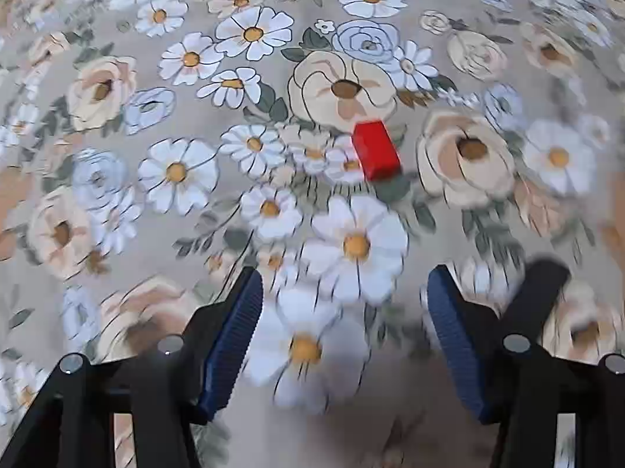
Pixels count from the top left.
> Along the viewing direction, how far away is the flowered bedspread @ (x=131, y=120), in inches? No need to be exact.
Its depth is about 10 inches.
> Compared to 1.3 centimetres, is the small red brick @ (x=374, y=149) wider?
yep
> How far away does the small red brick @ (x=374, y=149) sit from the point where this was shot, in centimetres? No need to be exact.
Close to 25 centimetres.
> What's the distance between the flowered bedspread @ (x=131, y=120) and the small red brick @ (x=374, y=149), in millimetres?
About 205 millimetres, straight-line.
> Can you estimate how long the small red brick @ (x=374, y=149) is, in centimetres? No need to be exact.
Maybe 4 centimetres.
